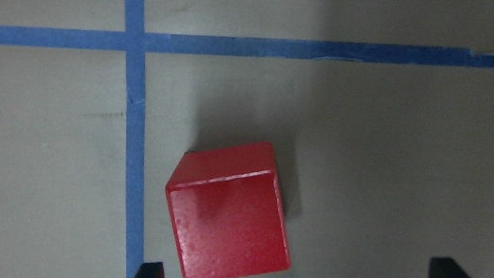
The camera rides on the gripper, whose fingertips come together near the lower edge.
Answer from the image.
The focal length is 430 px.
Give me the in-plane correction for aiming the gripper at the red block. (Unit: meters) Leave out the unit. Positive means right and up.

[-0.029, +0.020]

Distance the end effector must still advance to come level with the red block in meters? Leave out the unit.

0.030

